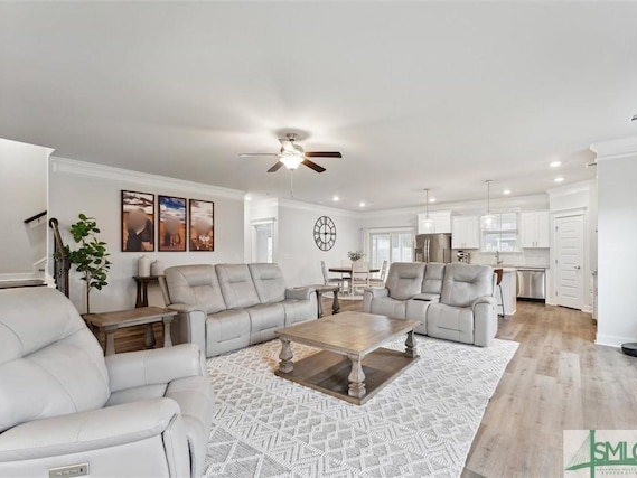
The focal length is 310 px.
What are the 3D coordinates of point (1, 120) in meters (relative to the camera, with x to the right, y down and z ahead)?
(-3.22, -1.21, 3.18)

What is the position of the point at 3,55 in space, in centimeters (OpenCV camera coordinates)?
(-214, -125, 213)

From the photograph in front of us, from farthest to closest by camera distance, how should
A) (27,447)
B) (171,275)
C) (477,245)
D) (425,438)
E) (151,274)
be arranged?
(477,245) → (151,274) → (171,275) → (425,438) → (27,447)

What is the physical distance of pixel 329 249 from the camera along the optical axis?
9.66 metres

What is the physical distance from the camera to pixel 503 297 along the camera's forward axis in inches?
227

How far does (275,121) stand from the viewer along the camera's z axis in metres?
3.19

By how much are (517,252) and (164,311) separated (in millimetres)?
7923

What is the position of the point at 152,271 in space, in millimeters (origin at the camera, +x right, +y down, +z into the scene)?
(-2846, 560, 5363)

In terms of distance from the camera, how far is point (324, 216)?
9468 mm

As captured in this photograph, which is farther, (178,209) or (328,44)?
(178,209)

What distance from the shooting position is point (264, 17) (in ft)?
5.85

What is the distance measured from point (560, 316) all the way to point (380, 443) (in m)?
5.46

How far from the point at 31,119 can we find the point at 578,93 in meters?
5.13

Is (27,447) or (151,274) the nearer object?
(27,447)

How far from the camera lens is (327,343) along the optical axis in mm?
2704

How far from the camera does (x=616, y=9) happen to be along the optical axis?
170 centimetres

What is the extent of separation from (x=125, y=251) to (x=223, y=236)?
190cm

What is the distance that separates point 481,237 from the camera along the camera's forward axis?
26.9 feet

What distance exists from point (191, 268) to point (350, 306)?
11.8 feet

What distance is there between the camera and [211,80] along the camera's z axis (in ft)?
8.00

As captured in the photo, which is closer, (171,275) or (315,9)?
(315,9)

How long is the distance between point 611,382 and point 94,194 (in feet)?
22.6

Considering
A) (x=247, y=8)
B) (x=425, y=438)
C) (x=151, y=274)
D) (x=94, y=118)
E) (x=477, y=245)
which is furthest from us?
(x=477, y=245)
